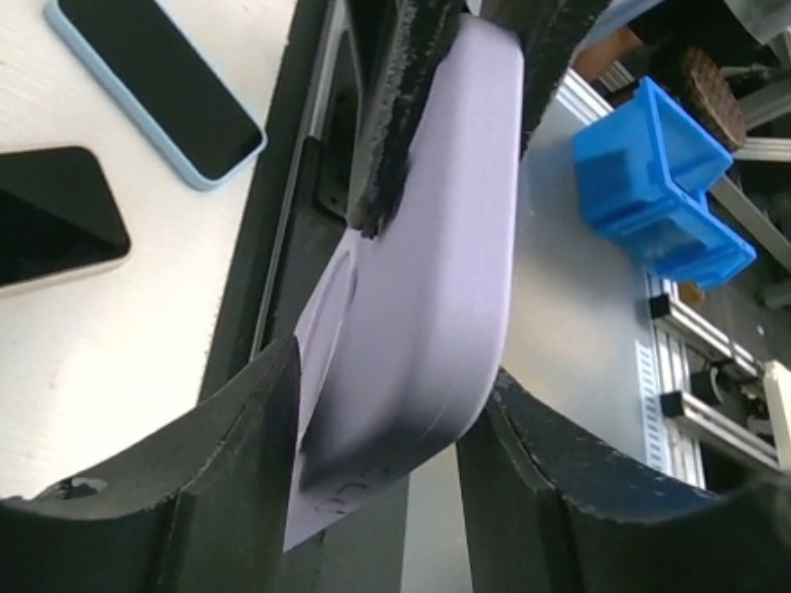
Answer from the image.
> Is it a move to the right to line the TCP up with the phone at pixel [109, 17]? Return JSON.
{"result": false}
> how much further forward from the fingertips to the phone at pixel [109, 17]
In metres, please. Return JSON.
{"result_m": 0.324}
